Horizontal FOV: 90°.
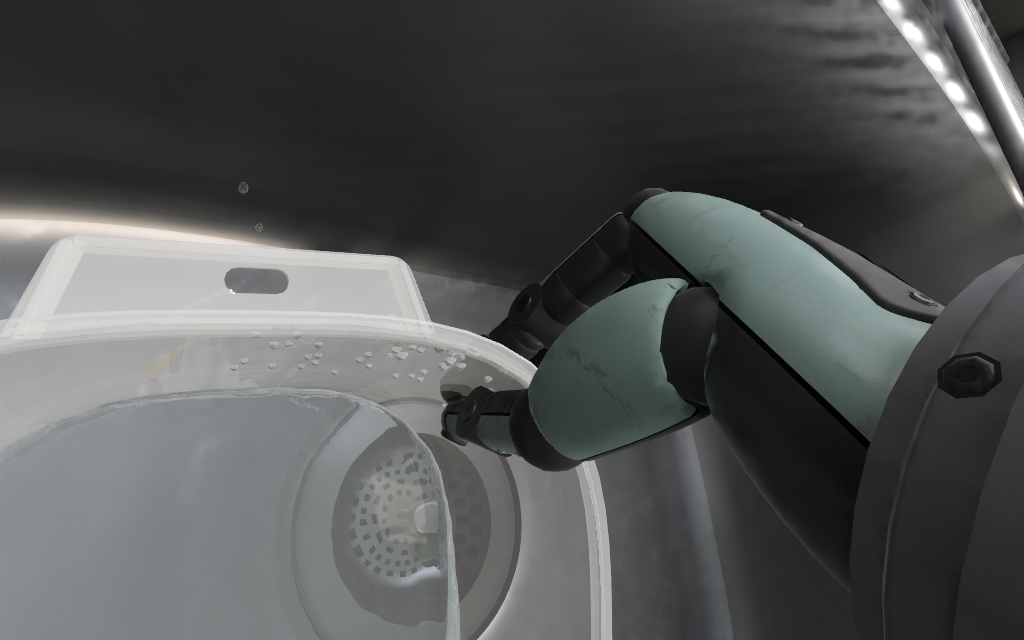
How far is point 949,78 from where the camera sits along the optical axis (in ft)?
0.63

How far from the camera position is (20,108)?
143 millimetres

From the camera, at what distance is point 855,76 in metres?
0.19

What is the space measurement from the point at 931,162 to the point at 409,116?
0.750ft

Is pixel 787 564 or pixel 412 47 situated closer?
pixel 412 47

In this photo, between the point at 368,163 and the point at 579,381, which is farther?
the point at 368,163

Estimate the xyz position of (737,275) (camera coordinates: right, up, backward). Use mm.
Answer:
(32, 6, -74)

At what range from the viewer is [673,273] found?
0.286ft

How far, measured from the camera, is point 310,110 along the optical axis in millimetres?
165

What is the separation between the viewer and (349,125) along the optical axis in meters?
0.17

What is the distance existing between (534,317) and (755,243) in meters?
0.06

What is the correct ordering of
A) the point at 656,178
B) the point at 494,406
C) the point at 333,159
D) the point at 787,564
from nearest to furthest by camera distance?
the point at 494,406 < the point at 333,159 < the point at 656,178 < the point at 787,564

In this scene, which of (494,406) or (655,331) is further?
(494,406)

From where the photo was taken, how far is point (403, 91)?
164 millimetres

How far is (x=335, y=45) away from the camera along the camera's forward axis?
145 mm

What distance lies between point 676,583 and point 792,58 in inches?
10.96

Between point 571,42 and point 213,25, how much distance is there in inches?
3.89

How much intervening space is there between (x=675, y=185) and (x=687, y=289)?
0.556 ft

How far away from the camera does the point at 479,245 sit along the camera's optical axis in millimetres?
258

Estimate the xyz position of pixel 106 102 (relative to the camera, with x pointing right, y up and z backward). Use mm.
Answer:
(-117, 63, -148)

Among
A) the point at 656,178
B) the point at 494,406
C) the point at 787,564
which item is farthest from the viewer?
the point at 787,564

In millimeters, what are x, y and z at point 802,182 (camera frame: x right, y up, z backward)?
(137, 65, -242)

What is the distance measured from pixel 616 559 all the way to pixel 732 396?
251mm
